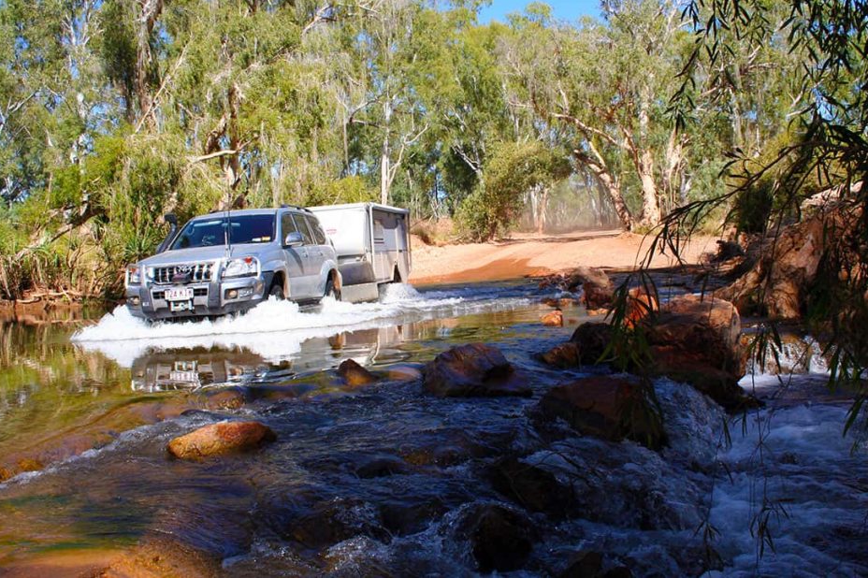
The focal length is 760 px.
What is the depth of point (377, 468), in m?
4.512
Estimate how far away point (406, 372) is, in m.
7.424
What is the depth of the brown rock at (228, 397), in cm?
629.3
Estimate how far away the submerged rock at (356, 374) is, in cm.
721.1
